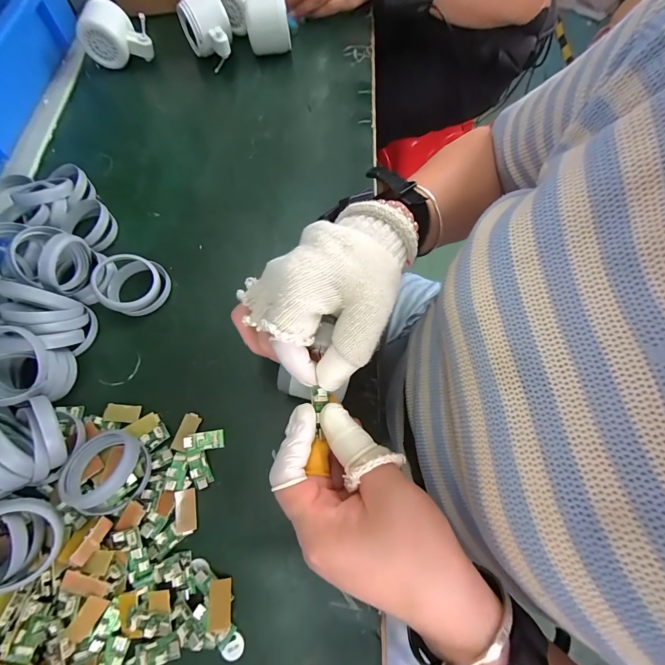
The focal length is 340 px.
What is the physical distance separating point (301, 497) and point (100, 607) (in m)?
0.20

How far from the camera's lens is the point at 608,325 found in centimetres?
16.1

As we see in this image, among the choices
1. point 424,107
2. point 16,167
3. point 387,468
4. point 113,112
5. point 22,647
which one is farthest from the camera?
point 424,107

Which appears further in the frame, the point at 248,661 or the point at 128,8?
the point at 128,8

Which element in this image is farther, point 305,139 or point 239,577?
point 305,139

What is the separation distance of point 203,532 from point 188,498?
0.03 metres

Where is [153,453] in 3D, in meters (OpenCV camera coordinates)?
(-0.155, 0.105, 0.295)

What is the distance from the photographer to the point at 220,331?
33.3cm

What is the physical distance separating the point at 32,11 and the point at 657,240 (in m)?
0.68

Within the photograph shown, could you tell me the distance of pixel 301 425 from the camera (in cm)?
20.5

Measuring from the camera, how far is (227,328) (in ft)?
1.10

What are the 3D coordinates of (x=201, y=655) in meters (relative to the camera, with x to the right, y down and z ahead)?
(-0.095, 0.235, 0.248)

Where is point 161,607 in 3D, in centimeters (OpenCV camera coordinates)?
(-12.7, 20.4, 25.2)

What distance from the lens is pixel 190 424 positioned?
0.30m

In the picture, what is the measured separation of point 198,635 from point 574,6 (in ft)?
9.79

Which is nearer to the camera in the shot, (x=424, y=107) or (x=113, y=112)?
(x=113, y=112)

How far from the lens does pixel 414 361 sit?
1.067 feet

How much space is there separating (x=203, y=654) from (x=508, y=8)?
881 millimetres

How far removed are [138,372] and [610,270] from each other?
363 millimetres

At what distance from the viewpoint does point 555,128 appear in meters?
0.23

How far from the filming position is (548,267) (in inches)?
7.21

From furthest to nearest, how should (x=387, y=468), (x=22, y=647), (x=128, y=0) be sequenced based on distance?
(x=128, y=0) → (x=22, y=647) → (x=387, y=468)

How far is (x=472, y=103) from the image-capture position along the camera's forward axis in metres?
0.82
